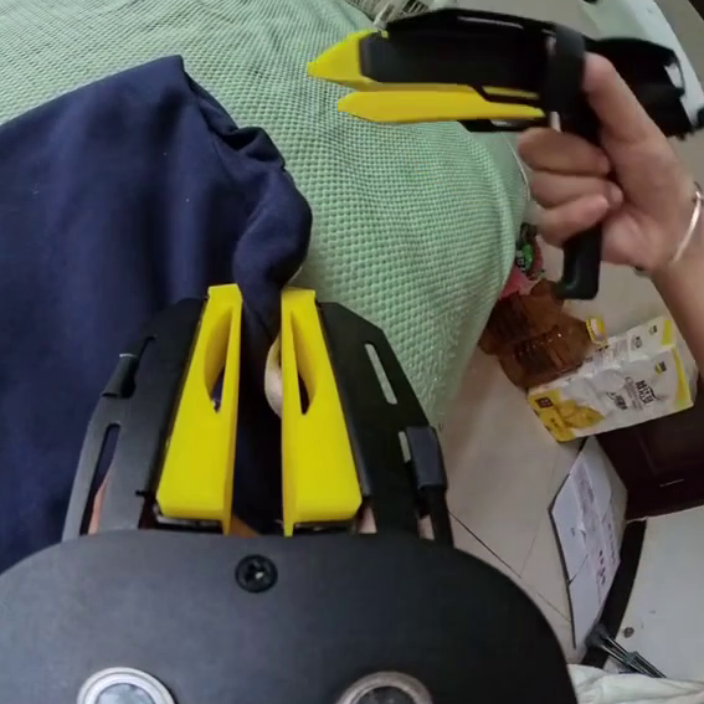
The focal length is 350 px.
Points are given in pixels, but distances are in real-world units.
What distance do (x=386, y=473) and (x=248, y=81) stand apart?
41.0cm

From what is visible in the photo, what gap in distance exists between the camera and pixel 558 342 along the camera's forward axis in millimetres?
1233

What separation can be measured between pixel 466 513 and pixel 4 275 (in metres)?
1.312

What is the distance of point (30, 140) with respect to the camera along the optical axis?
0.499 feet

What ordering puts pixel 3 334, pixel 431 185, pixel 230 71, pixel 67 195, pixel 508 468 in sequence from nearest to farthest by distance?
pixel 3 334 < pixel 67 195 < pixel 230 71 < pixel 431 185 < pixel 508 468

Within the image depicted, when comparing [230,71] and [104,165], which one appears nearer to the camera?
[104,165]

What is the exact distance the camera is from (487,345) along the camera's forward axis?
1372mm

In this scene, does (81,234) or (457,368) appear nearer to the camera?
(81,234)

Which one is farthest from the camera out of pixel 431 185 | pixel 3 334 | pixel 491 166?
pixel 491 166

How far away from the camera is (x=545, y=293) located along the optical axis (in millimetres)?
1139

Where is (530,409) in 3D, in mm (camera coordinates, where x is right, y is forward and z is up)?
(792, 1462, -260)

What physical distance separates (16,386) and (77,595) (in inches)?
7.24

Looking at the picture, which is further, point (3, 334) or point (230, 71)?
point (230, 71)

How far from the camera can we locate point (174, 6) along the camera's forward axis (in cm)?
28.2

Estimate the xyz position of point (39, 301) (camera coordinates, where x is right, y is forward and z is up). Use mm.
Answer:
(-190, 154, 27)

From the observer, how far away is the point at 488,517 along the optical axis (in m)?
1.186

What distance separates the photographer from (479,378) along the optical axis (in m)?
1.319

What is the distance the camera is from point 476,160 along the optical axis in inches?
20.50

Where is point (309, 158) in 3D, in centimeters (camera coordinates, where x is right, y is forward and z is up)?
(-3.4, 30.5, 18.8)

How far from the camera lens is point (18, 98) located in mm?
151

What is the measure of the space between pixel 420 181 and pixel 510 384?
1217 millimetres

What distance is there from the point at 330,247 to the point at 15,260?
237 millimetres

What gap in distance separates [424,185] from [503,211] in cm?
19.6
